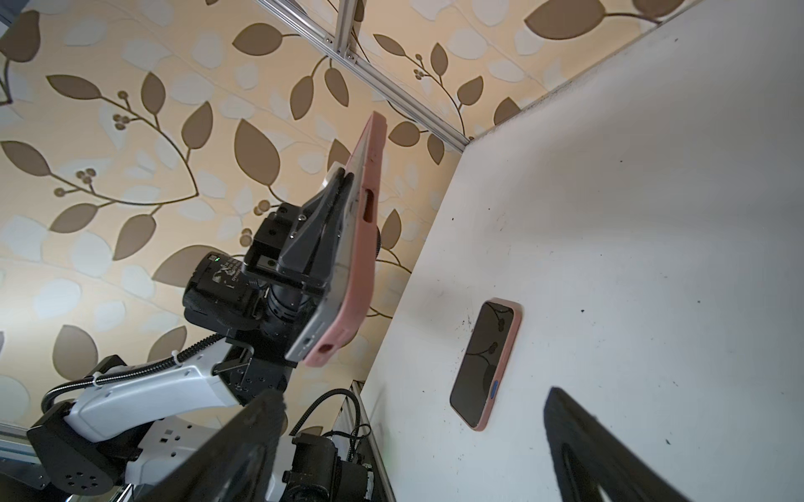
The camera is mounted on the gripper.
Q: Tell me how the hand must move, in its own frame, to be at the phone at column 310, row 337. [centimetres]
A: 4.2 cm left, 0.1 cm up and 2.8 cm forward from the fingertips.
